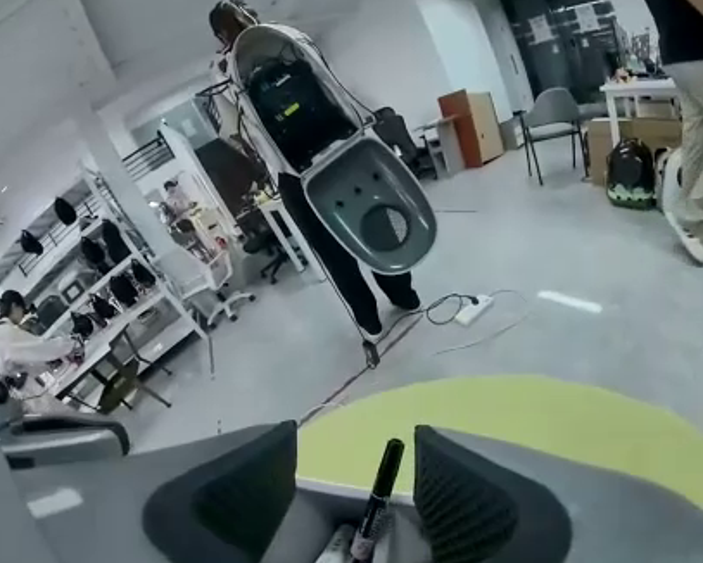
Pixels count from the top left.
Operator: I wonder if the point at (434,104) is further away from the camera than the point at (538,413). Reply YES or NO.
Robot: YES.
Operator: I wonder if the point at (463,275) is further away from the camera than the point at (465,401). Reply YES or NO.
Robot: YES.
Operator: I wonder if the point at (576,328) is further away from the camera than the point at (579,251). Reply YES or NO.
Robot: NO.
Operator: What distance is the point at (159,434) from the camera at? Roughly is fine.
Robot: 1334 millimetres.
